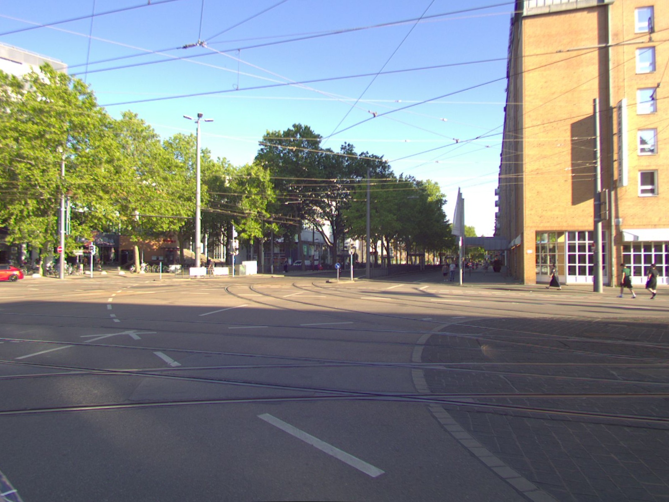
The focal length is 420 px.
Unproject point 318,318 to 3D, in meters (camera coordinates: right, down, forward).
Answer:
(-0.47, 1.85, 11.82)

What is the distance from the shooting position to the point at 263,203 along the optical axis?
148 feet

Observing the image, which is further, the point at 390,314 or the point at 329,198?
the point at 329,198

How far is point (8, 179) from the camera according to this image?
35678mm

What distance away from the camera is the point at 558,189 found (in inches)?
1221

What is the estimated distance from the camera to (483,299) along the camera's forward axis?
20.0 metres

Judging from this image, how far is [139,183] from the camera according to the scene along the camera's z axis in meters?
48.9

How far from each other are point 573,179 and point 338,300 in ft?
73.0

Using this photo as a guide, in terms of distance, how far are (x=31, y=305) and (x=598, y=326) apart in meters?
17.6

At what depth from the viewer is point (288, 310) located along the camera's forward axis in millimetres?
13730

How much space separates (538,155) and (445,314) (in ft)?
76.3

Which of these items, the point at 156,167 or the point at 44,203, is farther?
the point at 156,167

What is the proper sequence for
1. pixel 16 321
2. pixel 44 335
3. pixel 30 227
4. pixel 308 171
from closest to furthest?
pixel 44 335 → pixel 16 321 → pixel 30 227 → pixel 308 171

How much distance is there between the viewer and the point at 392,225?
42312 mm

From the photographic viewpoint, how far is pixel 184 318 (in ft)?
36.9

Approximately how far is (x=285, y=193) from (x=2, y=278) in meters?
35.4

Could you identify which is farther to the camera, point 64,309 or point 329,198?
point 329,198

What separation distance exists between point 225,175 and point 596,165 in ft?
175

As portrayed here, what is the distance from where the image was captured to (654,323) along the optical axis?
11713 millimetres

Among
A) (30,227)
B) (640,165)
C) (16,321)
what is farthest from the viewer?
(30,227)

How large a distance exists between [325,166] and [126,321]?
46.7 m

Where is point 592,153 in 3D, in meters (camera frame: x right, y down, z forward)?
(18.03, -6.67, 30.65)

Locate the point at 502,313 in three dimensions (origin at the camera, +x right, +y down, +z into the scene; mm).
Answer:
(5205, 1912, 13427)
